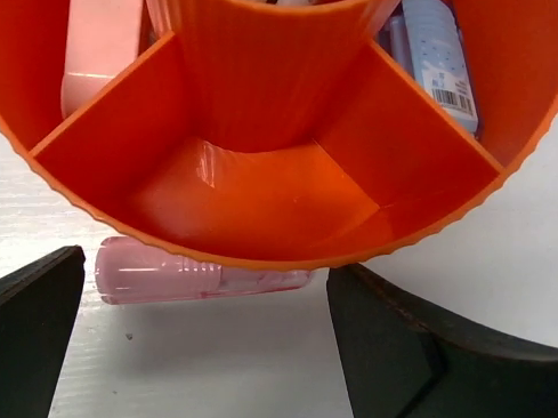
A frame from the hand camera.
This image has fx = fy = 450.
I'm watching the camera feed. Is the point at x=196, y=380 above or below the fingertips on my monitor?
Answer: below
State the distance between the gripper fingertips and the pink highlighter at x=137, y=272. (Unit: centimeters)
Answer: 3.7 cm
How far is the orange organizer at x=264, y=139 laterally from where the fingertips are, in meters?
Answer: right by 0.021 m
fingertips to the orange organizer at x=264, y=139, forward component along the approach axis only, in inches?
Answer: 1.4 in
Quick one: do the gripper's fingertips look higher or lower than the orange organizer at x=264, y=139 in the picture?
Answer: lower
